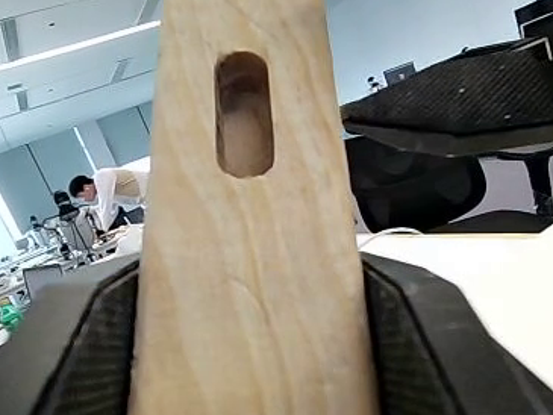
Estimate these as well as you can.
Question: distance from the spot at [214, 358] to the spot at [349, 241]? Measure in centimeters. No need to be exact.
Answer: 3

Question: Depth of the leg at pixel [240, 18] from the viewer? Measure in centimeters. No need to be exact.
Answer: 10

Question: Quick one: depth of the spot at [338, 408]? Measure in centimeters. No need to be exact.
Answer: 7

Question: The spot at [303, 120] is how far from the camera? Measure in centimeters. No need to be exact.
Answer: 9

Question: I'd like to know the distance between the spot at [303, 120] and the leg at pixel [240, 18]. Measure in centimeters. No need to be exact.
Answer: 3

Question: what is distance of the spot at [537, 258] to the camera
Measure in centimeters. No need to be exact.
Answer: 68

